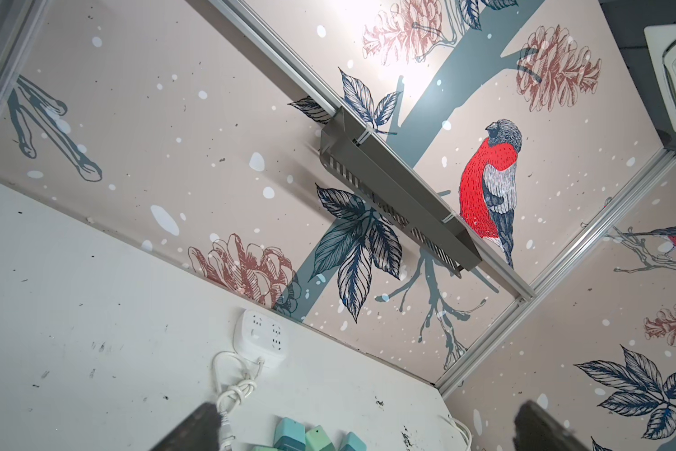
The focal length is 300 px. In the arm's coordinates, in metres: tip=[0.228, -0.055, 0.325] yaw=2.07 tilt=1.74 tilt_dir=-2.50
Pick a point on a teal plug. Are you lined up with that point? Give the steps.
Teal plug: at (291, 430)
Going straight down, the gripper lands: below the picture
Gap right in the picture ≈ 0.102 m
Gap up in the picture ≈ 0.300 m
Picture right, in the arm's axes = (cos(yaw), sin(yaw)) = (cos(2.07), sin(2.07)) = (-0.479, 0.878)
Picture up, in the arm's axes = (-sin(yaw), cos(yaw)) = (-0.878, -0.479)
Move = gap right · picture right + gap up · picture up = 0.102 · (-0.479, 0.878) + 0.300 · (-0.878, -0.479) = (-0.312, -0.054) m
Target = tip + move = (0.228, -0.055) + (-0.312, -0.054) = (-0.084, -0.109) m
Distance to move = √((-0.312)² + (-0.054)²) = 0.317 m
Lined up (within 0.02 m)? 0.317 ≥ 0.02, so no
